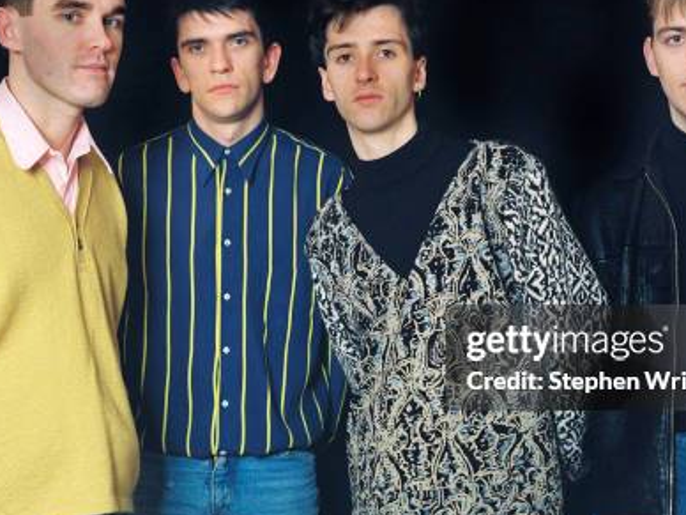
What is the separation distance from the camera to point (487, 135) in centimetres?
214

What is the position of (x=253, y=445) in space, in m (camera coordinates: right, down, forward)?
(-0.14, 0.29, 2.05)

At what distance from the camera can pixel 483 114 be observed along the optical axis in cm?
215

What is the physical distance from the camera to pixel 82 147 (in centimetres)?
199

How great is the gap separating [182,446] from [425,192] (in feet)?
1.78

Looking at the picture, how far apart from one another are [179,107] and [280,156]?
186 mm

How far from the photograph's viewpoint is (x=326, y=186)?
2.10 metres

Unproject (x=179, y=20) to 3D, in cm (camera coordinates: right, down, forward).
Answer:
(-26, -38, 212)

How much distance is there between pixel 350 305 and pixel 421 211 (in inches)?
6.9

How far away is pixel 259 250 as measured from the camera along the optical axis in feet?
6.85

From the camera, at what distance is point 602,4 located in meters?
2.15

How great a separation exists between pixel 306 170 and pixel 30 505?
26.0 inches

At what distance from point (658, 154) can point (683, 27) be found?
0.20 m

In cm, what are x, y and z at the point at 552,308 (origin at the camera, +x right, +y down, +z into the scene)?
(32, 8, 202)

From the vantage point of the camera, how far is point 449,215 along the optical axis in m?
1.98

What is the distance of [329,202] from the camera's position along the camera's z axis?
6.82ft

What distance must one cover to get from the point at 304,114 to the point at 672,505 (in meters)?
0.83

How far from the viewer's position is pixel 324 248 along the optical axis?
205 cm
